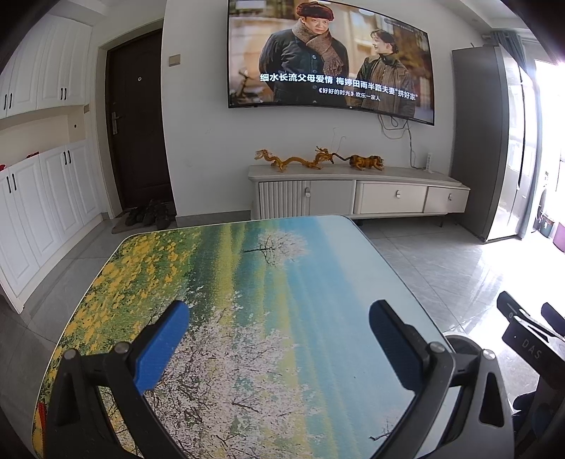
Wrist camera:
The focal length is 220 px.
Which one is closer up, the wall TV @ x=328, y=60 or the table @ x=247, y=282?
The table is in front.
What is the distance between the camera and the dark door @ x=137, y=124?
I'd estimate 156.4 centimeters.
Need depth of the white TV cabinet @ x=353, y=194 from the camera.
Estimated at 125.5 centimeters.
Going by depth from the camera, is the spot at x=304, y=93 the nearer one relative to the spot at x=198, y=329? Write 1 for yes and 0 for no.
0
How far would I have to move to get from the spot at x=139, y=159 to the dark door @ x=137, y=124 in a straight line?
That's roughly 36.4 centimeters.
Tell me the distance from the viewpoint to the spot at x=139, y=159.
About 172.9 centimeters.
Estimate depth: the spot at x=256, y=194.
Depth: 119.3 centimeters.
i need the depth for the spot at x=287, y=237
I'd say 44.4 centimeters.
